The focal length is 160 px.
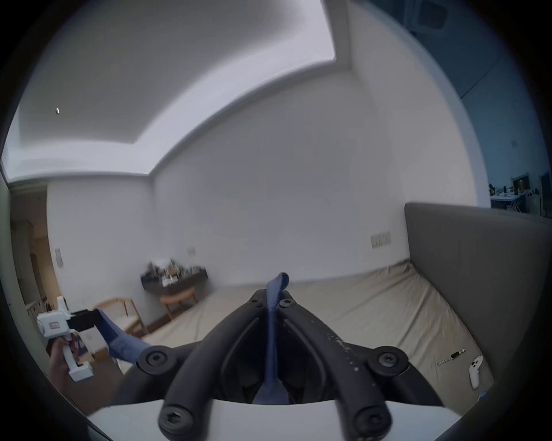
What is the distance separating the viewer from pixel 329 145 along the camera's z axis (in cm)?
125.2

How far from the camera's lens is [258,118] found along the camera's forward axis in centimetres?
145.1

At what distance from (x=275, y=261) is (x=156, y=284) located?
1524mm

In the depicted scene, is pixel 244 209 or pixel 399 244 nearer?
pixel 399 244

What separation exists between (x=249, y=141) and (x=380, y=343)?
1860 mm

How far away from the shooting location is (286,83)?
1219 millimetres

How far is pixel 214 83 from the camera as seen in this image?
1.233 meters

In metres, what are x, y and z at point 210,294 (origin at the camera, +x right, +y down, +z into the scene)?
(-0.920, 1.019, 2.006)

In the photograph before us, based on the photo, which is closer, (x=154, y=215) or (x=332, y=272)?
(x=332, y=272)

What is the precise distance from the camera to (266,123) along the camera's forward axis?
1.430 metres

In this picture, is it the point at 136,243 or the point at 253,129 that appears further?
the point at 136,243

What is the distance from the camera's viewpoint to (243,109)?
1.492 metres

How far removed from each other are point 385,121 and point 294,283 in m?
1.704

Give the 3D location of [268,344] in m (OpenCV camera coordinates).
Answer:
(-0.005, 0.073, 0.079)

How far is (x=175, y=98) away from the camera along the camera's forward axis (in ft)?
3.991

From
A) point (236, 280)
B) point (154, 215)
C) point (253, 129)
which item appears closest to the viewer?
point (253, 129)

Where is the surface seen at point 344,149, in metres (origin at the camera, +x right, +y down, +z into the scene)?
(0.573, -0.600, 1.208)

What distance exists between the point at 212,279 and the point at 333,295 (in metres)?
1.550

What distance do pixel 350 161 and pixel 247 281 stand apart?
62.45 inches

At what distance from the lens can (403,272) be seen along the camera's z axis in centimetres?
97.8

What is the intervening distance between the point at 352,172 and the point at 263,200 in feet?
2.736

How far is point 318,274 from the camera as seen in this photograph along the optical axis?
1.414 m

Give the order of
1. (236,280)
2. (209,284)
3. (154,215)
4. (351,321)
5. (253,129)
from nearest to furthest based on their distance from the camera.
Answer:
(351,321), (253,129), (236,280), (209,284), (154,215)
